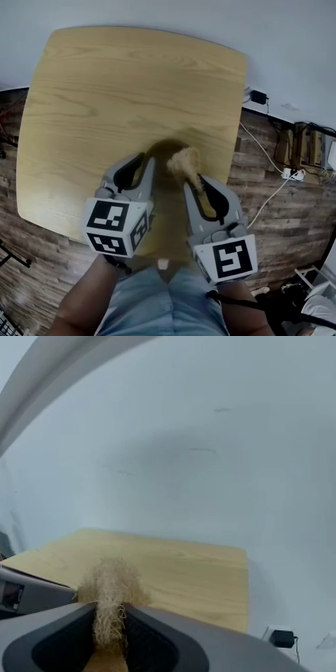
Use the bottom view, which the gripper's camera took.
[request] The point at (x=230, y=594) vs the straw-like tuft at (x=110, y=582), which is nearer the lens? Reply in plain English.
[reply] Should be the straw-like tuft at (x=110, y=582).
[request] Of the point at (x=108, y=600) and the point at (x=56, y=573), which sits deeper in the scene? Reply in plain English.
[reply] The point at (x=56, y=573) sits farther back.
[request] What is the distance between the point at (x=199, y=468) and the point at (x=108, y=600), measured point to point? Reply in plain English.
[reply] I'd say 35 cm.
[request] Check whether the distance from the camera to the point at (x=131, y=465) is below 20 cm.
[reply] no
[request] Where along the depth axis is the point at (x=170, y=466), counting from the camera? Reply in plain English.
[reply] 41 cm from the camera.
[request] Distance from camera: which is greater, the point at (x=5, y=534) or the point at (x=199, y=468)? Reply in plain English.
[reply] It's the point at (x=5, y=534).
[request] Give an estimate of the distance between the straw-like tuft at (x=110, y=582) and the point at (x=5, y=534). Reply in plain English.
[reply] I'd say 197 cm.
